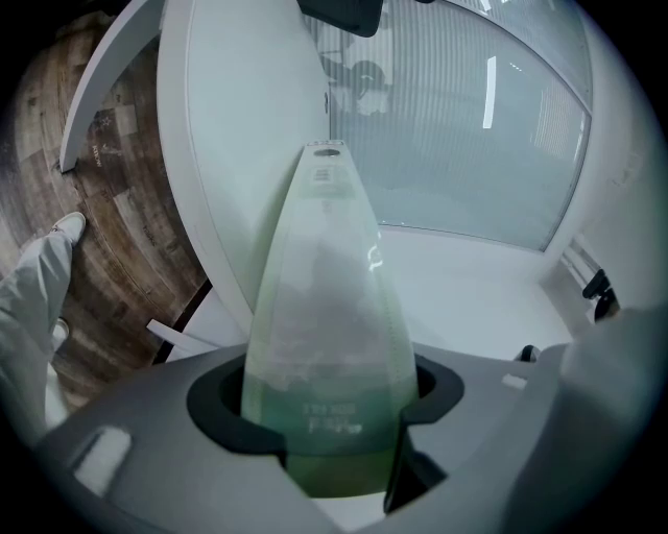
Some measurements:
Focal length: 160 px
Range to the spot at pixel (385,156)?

20.5 in

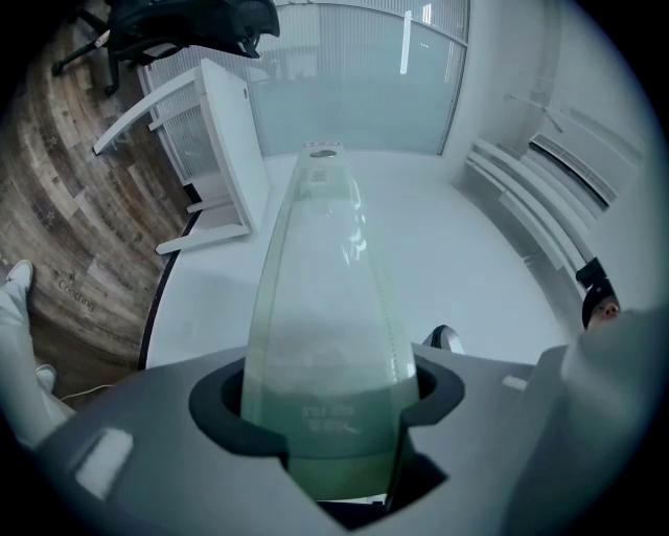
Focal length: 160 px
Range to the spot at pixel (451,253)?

31.9 in

